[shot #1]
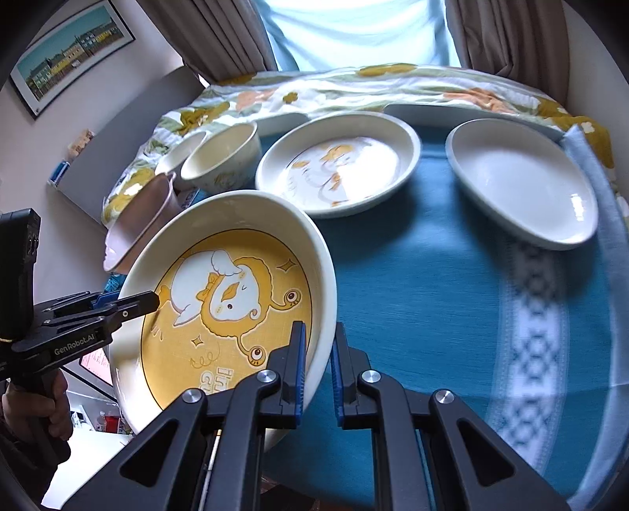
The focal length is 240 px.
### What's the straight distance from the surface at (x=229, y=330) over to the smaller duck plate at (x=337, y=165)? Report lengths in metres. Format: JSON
{"value_m": 0.201}

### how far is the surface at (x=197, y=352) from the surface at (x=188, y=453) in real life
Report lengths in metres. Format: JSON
{"value_m": 0.122}

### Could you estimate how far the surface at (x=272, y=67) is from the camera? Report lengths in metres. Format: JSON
{"value_m": 1.046}

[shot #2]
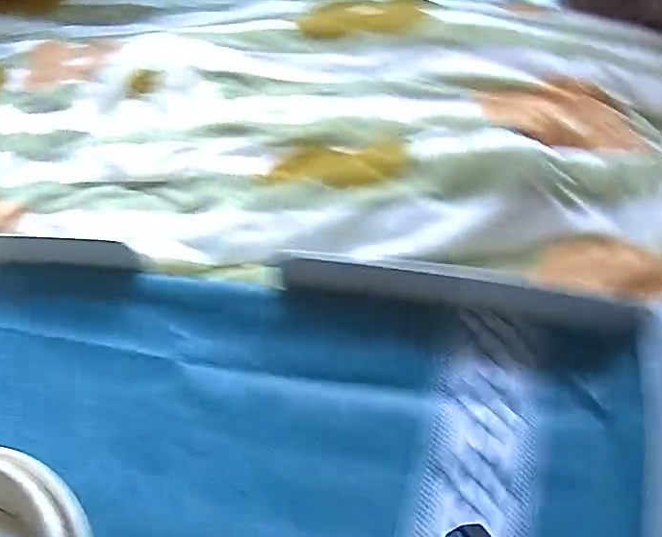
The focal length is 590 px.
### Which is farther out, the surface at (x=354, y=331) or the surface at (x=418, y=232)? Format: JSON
{"value": "surface at (x=418, y=232)"}

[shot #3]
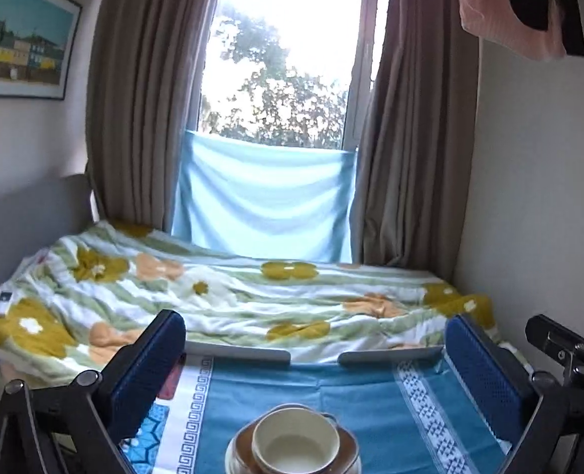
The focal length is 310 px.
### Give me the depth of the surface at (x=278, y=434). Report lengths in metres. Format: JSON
{"value_m": 0.378}

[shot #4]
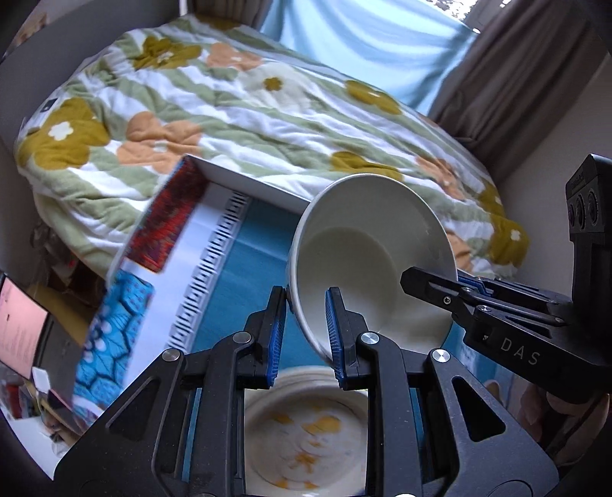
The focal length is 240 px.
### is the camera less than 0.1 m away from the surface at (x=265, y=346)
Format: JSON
{"value": true}

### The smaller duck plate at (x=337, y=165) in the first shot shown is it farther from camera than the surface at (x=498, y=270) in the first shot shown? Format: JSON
{"value": true}

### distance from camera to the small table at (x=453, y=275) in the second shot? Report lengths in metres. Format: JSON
{"value_m": 0.368}

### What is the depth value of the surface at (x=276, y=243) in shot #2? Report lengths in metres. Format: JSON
{"value_m": 0.668}

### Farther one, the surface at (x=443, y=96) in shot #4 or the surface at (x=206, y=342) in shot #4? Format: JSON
{"value": "surface at (x=443, y=96) in shot #4"}

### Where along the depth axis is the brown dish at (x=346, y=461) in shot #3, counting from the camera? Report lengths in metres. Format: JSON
{"value_m": 0.320}

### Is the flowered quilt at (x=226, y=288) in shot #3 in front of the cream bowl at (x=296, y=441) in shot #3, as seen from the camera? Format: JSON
{"value": false}

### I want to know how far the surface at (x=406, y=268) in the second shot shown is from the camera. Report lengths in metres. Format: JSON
{"value_m": 0.375}

